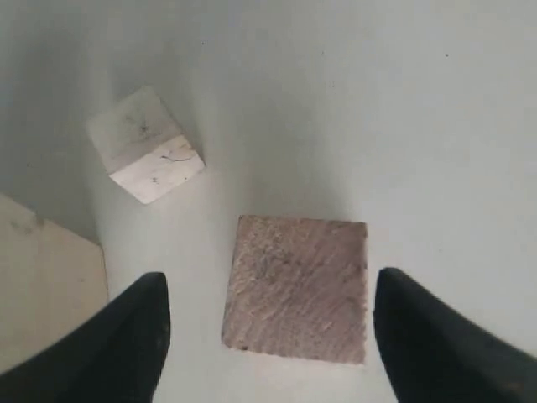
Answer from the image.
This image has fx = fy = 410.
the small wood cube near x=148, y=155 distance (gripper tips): 0.114 m.
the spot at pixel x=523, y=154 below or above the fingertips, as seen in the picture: Above.
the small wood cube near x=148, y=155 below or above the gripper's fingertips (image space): Above.
